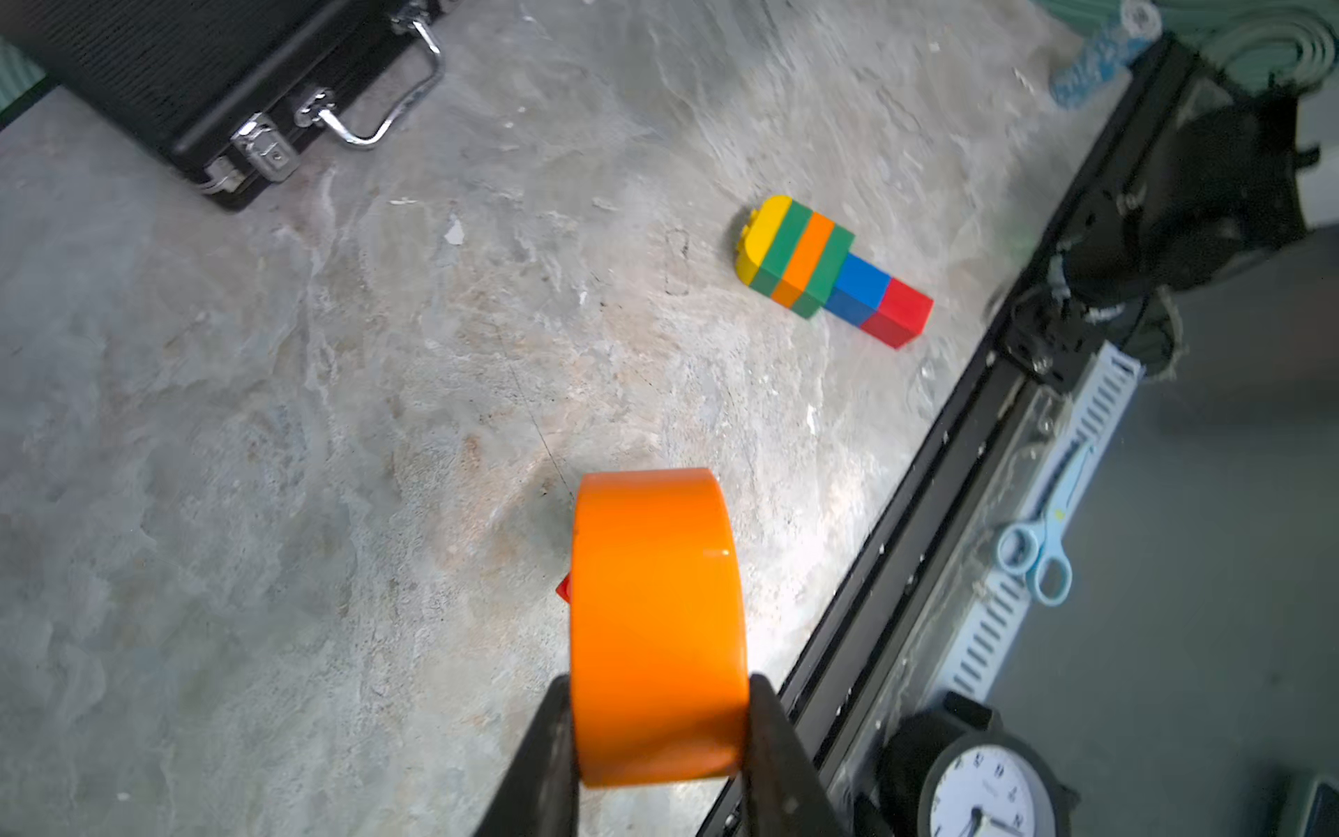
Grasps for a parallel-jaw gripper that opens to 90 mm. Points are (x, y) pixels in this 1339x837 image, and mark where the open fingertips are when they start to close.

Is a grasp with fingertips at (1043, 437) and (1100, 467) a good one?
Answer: No

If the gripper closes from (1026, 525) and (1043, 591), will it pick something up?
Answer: No

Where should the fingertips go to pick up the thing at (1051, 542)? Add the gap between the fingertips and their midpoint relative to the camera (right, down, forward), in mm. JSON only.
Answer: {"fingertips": [[1022, 508], [1047, 610]], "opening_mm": 73, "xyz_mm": [292, 95, 366]}

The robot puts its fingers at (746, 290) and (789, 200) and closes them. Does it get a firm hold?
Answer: No

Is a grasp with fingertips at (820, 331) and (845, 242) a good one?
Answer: Yes

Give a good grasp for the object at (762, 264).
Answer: [[727, 248], [814, 320]]

